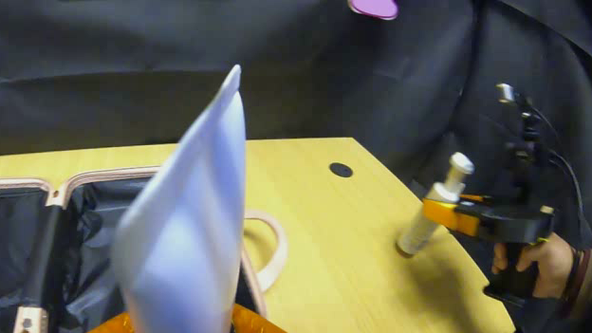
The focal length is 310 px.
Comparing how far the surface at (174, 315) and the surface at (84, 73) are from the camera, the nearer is the surface at (174, 315).
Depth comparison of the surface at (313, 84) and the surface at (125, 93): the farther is the surface at (313, 84).
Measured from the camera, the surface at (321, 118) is 70 centimeters away.
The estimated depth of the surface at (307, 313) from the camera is 35 centimeters.
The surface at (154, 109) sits 50 centimeters from the camera.
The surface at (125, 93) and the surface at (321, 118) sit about 43 centimeters from each other.
